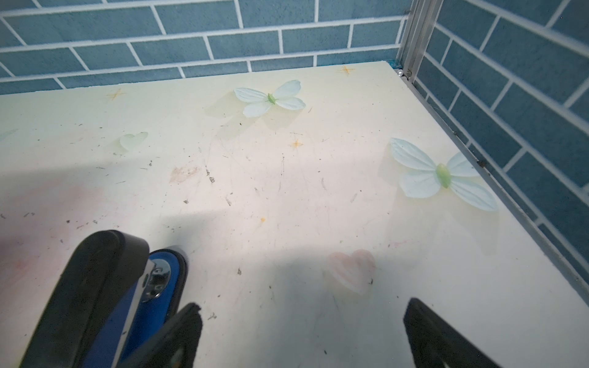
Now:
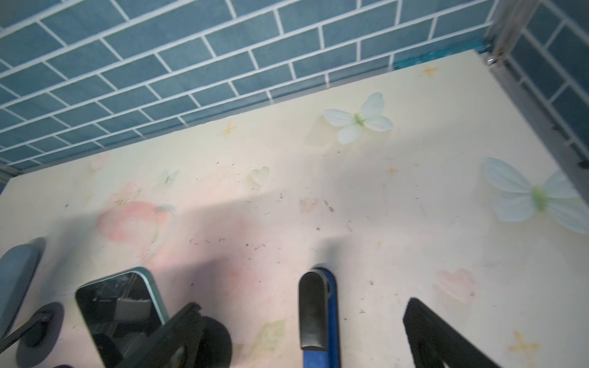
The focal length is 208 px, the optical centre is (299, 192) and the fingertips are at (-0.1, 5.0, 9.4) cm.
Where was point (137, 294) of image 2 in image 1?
out of view
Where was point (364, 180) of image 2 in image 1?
[261, 152]
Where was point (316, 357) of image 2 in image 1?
out of view
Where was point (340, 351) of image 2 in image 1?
out of view
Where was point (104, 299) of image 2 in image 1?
out of view
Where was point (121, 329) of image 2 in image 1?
out of view
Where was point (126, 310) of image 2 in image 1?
out of view
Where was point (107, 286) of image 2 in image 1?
out of view
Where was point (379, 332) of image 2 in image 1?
[231, 348]
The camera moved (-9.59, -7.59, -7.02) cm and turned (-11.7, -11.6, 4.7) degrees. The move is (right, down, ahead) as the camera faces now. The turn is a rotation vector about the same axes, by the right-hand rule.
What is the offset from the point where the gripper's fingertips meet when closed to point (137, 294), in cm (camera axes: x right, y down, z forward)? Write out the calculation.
Same point in image 1: out of view, so can't triangulate
Estimated depth ≈ 17.5 cm
Right of the camera ≈ -13.7 cm
Down from the camera ≈ 8.0 cm
Offset = (right, down, depth) - fingertips = (-13.7, 8.0, 17.5) - (-0.1, 5.0, 9.4) = (-13.6, 3.0, 8.1) cm
Would the fingertips close on that exact spot? no
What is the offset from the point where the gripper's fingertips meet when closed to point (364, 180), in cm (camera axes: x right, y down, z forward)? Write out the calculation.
Same point in image 1: (261, 152)
Lens distortion: small
Without the rotation = (261, 152) rotated by (11.7, 11.6, -4.7) degrees = (298, 108)
Disparity in y = 108 - 180 = -72 px
Pixels from centre = 108 - 192 = -84 px
Depth = (focal length × move down - pixels from centre × move ahead) / disparity = (208 × (-7.59) - (-84) × (-7.02)) / (-72) = (-1578.72 - 589.68) / (-72) = -2168.4 / (-72) = 30.1 cm
Right of the camera ≈ 9.4 cm
Down from the camera ≈ -1.5 cm
Offset = (right, down, depth) - fingertips = (9.4, -1.5, 30.1) - (-0.1, 5.0, 9.4) = (9.5, -6.5, 20.7) cm
Would the fingertips close on that exact spot? no
